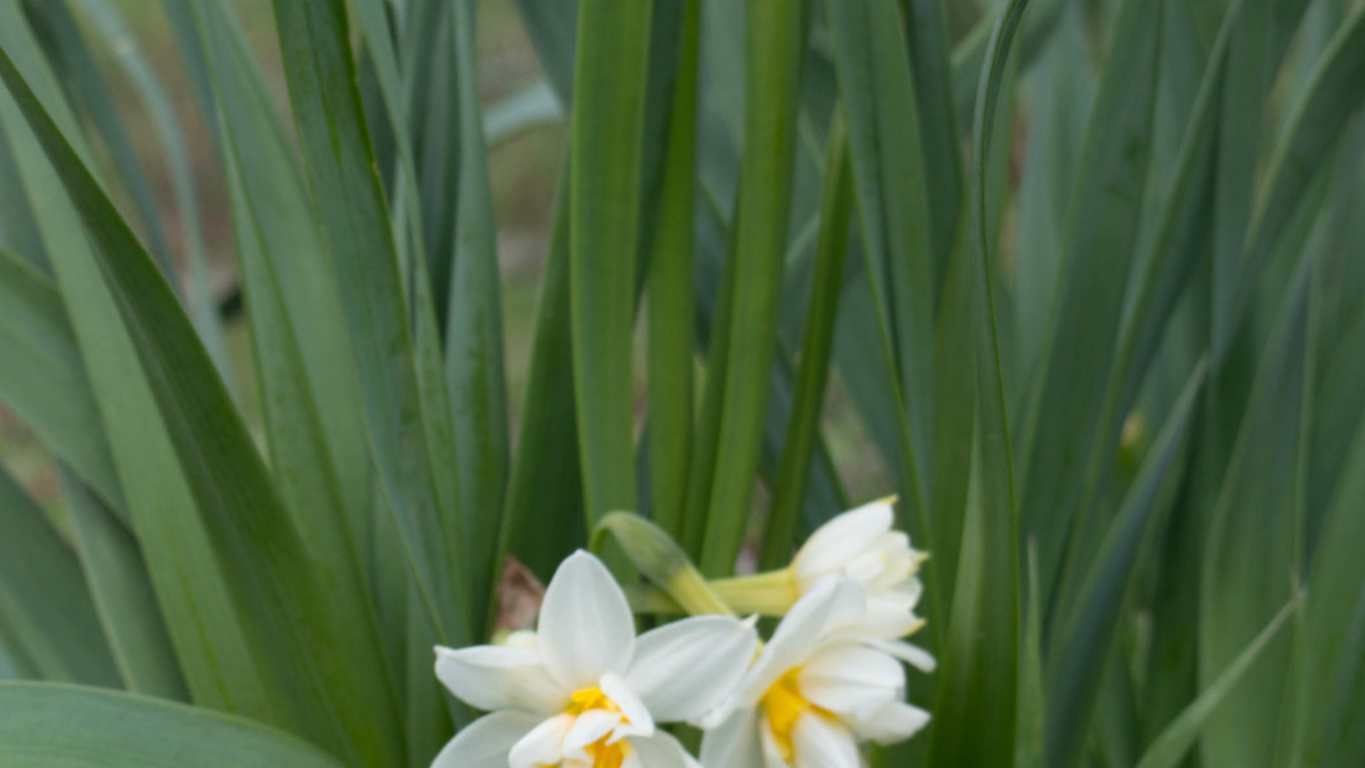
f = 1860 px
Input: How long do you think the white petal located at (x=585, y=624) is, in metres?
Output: 0.016
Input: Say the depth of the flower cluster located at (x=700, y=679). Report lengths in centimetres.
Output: 23.1
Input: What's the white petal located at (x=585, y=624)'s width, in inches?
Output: 0.5
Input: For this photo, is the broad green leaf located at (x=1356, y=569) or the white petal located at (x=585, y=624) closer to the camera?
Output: white petal
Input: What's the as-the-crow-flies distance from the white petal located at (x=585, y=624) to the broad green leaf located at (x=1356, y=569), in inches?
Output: 5.1
